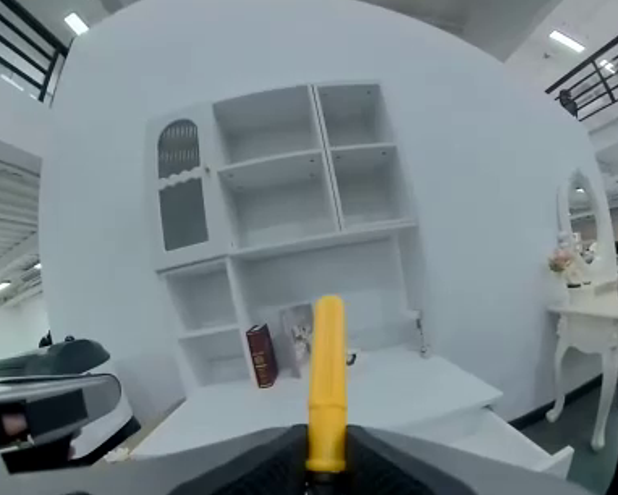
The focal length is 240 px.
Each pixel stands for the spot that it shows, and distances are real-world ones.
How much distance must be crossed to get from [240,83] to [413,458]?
5.116 feet

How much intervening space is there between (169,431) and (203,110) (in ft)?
3.85

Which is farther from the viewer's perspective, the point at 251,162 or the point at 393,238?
the point at 393,238

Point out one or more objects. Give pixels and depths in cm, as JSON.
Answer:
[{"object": "screwdriver", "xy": [322, 363], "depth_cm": 11.1}]

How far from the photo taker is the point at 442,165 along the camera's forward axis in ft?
3.83

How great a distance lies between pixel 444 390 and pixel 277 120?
50.73 inches

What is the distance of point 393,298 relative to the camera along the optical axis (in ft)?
3.54

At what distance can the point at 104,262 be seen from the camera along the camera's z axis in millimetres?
1118

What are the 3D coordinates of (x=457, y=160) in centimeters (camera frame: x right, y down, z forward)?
(76.4, -49.0, 117.5)

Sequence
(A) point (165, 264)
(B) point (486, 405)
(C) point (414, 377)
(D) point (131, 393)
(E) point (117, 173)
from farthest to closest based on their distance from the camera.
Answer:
(E) point (117, 173) > (D) point (131, 393) > (A) point (165, 264) > (C) point (414, 377) > (B) point (486, 405)

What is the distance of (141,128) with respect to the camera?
1.21m

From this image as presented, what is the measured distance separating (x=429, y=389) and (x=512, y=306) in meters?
0.92

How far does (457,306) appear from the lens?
1.06m

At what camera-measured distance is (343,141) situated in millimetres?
1182

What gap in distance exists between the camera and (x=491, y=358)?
101.8 centimetres

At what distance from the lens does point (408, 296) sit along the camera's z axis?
1051mm

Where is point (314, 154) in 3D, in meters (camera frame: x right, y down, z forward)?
(0.019, -0.355, 0.936)

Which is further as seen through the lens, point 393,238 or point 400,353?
point 393,238
